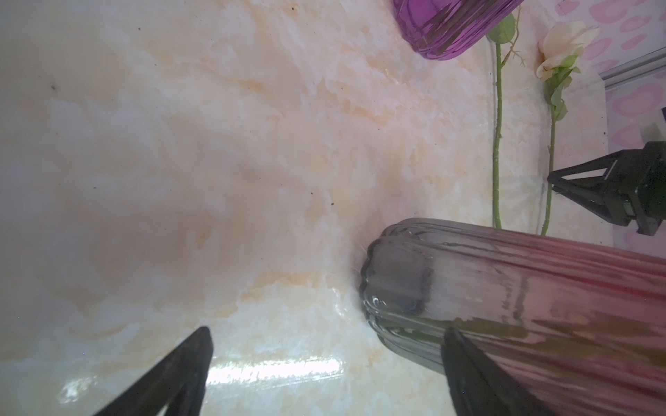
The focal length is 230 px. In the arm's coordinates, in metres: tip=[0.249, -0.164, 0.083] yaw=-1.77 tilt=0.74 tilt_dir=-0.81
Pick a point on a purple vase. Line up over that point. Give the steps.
Purple vase: at (442, 26)
Going straight down, the gripper lands at: (269, 300)
Error right in the picture ≈ 0.150 m
Error up in the picture ≈ 0.226 m
Picture right, in the arm's axes = (cos(yaw), sin(yaw)) = (cos(-1.77), sin(-1.77)) = (-0.198, -0.980)
Picture up, in the arm's axes = (-sin(yaw), cos(yaw)) = (0.980, -0.198)
Move = error right × picture right + error up × picture up = 0.150 × (-0.198, -0.980) + 0.226 × (0.980, -0.198) = (0.192, -0.192) m
New position = tip + move = (0.249, -0.164) + (0.192, -0.192) = (0.441, -0.356) m
Distance to move = √(0.192² + (-0.192)²) = 0.272 m
Lined up to begin with (within 0.02 m)? 0.272 ≥ 0.02, so no
